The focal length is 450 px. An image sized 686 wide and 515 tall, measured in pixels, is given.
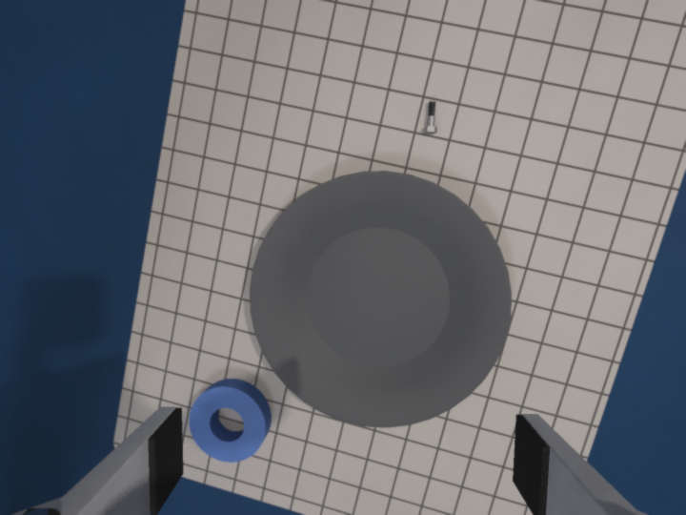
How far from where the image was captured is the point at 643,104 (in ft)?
1.118

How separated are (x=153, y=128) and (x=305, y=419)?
29.4 cm

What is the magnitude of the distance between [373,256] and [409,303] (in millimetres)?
50

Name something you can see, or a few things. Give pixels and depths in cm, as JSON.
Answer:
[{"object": "plate", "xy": [380, 298], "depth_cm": 38.1}, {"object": "bolt", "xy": [431, 119], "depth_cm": 35.5}]

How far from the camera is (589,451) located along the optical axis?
1.240ft

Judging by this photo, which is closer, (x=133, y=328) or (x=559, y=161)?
(x=559, y=161)

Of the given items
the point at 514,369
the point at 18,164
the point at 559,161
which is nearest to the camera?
the point at 559,161

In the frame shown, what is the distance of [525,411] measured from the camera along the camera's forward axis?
1.249ft

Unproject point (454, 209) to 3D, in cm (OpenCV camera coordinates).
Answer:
(8.8, -3.8, 34.8)

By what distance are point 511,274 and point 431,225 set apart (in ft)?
0.258

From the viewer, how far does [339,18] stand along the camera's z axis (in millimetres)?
362

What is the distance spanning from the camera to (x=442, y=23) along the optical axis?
1.155ft

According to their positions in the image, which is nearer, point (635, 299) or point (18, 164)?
point (635, 299)

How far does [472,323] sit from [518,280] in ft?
0.173

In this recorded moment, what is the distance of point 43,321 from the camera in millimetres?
431

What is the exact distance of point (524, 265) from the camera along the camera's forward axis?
1.202 ft

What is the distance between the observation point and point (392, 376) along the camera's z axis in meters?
0.385

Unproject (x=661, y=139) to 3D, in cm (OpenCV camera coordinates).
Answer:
(24.5, -9.0, 34.2)
